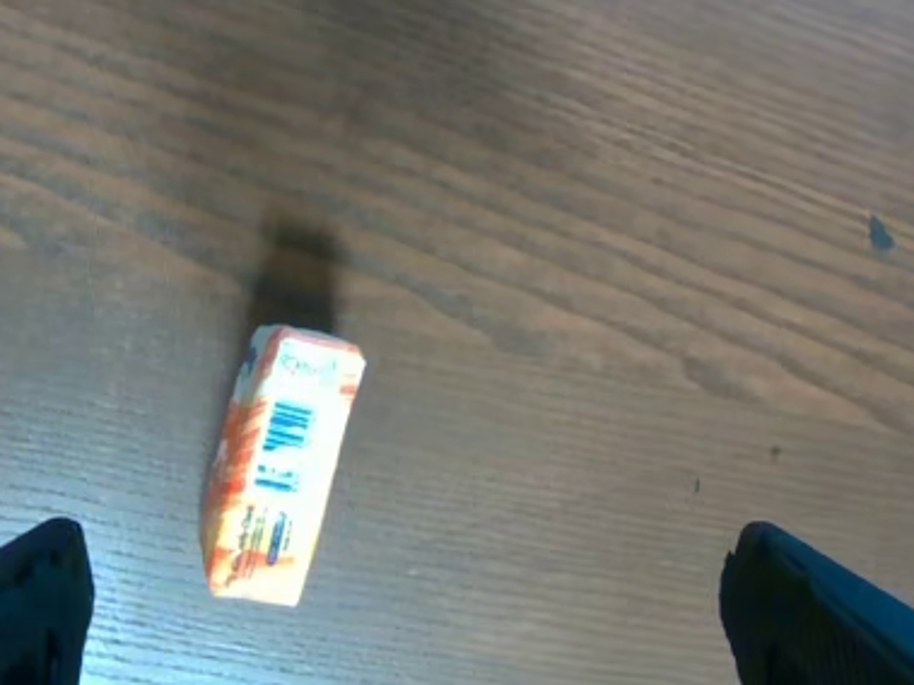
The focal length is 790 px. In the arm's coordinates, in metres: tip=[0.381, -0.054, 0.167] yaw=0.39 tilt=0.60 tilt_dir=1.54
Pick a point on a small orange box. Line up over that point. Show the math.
Small orange box: at (302, 372)
Going straight down, the gripper lands at: (275, 448)
Offset right in the image ~ 0.006 m
Offset up in the image ~ 0.020 m
Image right, in the arm's axes = (cos(yaw), sin(yaw)) = (cos(0.39), sin(0.39)) = (0.925, 0.380)
Image up, in the arm's axes = (-sin(yaw), cos(yaw)) = (-0.380, 0.925)
Move = offset right * image right + offset up * image up = 0.006 * (0.925, 0.380) + 0.020 * (-0.380, 0.925) = (-0.002, 0.021) m
Goal = tip + move = (0.381, -0.054) + (-0.002, 0.021) = (0.379, -0.033) m
Length of the move = sqrt((-0.002)**2 + 0.021**2) = 0.021 m
Lined up to begin with (within 0.02 m)? 0.021 >= 0.02, so no
